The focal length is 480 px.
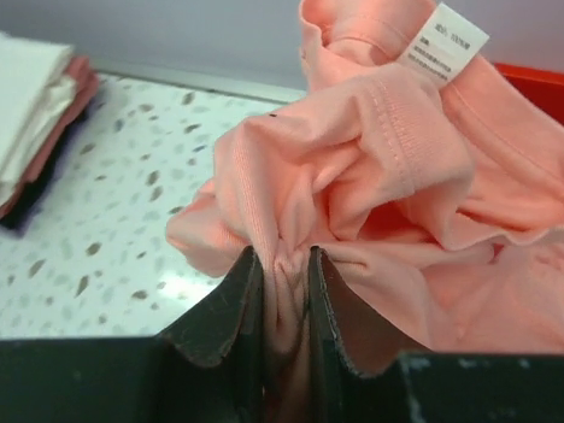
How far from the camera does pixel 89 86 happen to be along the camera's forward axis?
61.7 centimetres

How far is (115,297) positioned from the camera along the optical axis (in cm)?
55.8

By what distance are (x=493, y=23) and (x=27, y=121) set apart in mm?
514

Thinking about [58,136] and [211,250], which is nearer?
[211,250]

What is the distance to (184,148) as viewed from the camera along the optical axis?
1.988 feet

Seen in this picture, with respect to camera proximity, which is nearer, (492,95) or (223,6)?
(492,95)

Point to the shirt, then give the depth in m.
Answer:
(413, 169), 0.144 m

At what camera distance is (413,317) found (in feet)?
0.500

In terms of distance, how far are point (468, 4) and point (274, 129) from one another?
1.128 feet

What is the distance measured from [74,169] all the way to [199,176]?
183mm

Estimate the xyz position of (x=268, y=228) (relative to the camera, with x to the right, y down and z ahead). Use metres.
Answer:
(-0.004, 0.004, 0.126)

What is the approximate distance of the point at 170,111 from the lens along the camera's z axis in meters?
0.632

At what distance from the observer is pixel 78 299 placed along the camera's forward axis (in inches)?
22.35

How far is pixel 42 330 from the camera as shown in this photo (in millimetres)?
564

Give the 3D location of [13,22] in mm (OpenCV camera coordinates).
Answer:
(-404, -285, 709)

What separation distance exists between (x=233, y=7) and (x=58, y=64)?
0.763ft

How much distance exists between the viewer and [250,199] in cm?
12.7
